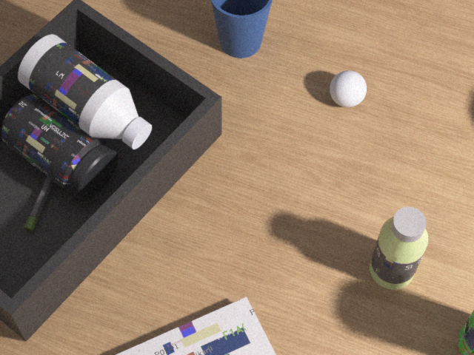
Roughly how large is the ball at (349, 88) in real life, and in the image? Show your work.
Physical span: about 3.9 cm
Opposite edges: (329, 88), (366, 88)
Apparent span = 366 - 329 = 37 px
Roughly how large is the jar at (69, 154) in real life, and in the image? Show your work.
Physical span: about 12.2 cm
Opposite edges: (7, 113), (108, 180)
Apparent span = sqrt((108 - 7)^2 + (180 - 113)^2) = 121 px
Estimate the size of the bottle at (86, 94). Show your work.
Physical span: about 14.5 cm
Opposite edges: (29, 51), (145, 139)
Apparent span = sqrt((145 - 29)^2 + (139 - 51)^2) = 146 px
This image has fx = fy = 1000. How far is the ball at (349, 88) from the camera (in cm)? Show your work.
Depth = focal length * physical span / apparent span = 1000 * 3.9 / 37 = 105.4 cm
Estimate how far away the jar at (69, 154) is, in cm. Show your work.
Depth = focal length * physical span / apparent span = 1000 * 12.2 / 121 = 100.8 cm
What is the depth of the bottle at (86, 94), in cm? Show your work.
Depth = focal length * physical span / apparent span = 1000 * 14.5 / 146 = 99.3 cm
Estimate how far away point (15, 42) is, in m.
1.133
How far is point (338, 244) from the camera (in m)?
1.020
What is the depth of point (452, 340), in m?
0.973
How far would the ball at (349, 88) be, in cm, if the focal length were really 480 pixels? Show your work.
Depth = focal length * physical span / apparent span = 480 * 3.9 / 37 = 50.6 cm
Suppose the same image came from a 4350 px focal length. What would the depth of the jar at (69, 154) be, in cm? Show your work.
Depth = focal length * physical span / apparent span = 4350 * 12.2 / 121 = 438.6 cm
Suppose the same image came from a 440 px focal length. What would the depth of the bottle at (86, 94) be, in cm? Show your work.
Depth = focal length * physical span / apparent span = 440 * 14.5 / 146 = 43.7 cm
